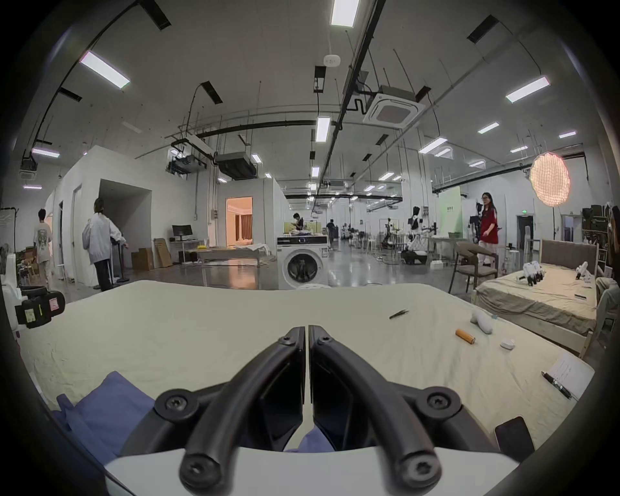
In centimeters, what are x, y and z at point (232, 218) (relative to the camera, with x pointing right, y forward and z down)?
(-316.7, 705.0, -123.0)

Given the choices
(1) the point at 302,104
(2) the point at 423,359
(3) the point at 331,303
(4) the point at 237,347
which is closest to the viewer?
(2) the point at 423,359

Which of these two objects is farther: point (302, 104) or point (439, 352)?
point (302, 104)

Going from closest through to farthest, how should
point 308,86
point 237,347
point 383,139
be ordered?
point 237,347 < point 308,86 < point 383,139

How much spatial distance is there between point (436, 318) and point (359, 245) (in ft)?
23.831

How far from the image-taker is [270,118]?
5.506 metres

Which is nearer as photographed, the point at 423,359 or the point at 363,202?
the point at 423,359

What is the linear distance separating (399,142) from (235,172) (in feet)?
21.704

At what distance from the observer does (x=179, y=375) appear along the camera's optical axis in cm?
28.5

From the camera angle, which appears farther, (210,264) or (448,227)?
(210,264)

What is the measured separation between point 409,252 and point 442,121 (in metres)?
5.555

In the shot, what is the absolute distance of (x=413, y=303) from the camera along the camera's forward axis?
70.4 centimetres

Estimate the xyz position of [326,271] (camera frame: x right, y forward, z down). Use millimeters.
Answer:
(190, 2150, 275)

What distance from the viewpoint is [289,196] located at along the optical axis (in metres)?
8.597

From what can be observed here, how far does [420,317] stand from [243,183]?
750.1cm

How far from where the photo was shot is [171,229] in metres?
5.026

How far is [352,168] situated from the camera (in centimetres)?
852.6

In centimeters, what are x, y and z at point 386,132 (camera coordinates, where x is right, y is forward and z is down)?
(336.1, 662.2, -509.9)

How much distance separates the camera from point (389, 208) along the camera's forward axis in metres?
7.761

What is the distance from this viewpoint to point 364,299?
0.807 m

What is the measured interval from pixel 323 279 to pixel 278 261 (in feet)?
1.872

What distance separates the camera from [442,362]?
1.025 feet

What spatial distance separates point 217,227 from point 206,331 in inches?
283.65
